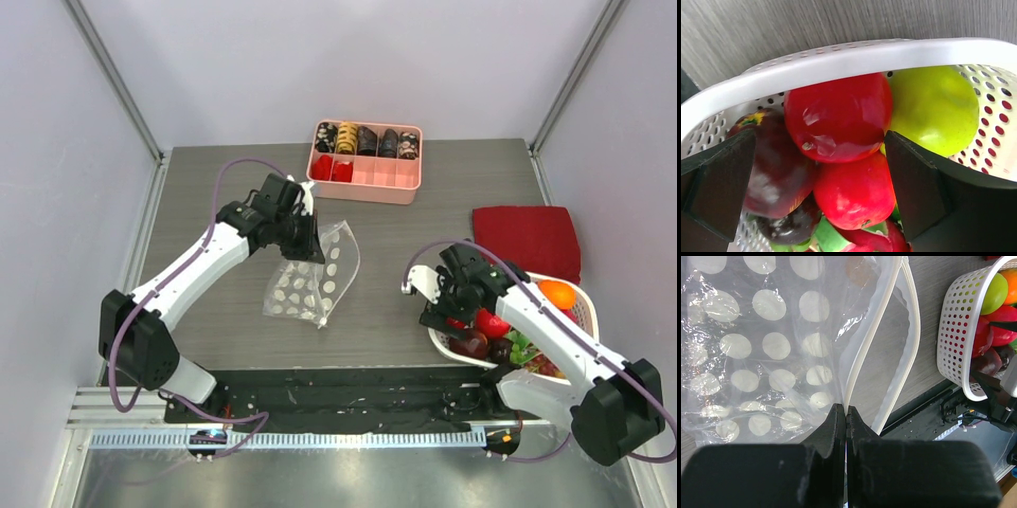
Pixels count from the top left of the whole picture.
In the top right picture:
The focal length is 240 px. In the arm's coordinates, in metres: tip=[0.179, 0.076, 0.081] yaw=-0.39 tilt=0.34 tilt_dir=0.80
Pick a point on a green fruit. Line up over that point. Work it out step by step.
Green fruit: at (932, 110)
Going straight down, the gripper lands at: (819, 134)
Gap right in the picture ≈ 0.075 m
Gap up in the picture ≈ 0.010 m
Picture right, in the arm's axes = (cos(yaw), sin(yaw)) = (cos(-0.39), sin(-0.39)) = (0.925, -0.380)
Picture up, in the arm's axes = (-sin(yaw), cos(yaw)) = (0.380, 0.925)
Move = gap right * picture right + gap up * picture up = 0.075 * (0.925, -0.380) + 0.010 * (0.380, 0.925) = (0.073, -0.019) m
Goal = tip + move = (0.179, 0.076) + (0.073, -0.019) = (0.252, 0.057) m
Length of the move = sqrt(0.073^2 + (-0.019)^2) = 0.075 m
Lined up before moving (within 0.02 m)? 0.075 >= 0.02, so no
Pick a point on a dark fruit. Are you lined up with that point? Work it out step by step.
Dark fruit: at (774, 161)
Going straight down, the gripper lands at: (819, 134)
Gap right in the picture ≈ -0.029 m
Gap up in the picture ≈ -0.023 m
Picture right, in the arm's axes = (cos(yaw), sin(yaw)) = (cos(-0.39), sin(-0.39)) = (0.925, -0.380)
Picture up, in the arm's axes = (-sin(yaw), cos(yaw)) = (0.380, 0.925)
Move = gap right * picture right + gap up * picture up = -0.029 * (0.925, -0.380) + (-0.023) * (0.380, 0.925) = (-0.036, -0.010) m
Goal = tip + move = (0.179, 0.076) + (-0.036, -0.010) = (0.143, 0.066) m
Length of the move = sqrt((-0.036)^2 + (-0.010)^2) = 0.037 m
Lined up (within 0.02 m)? 0.037 >= 0.02, so no
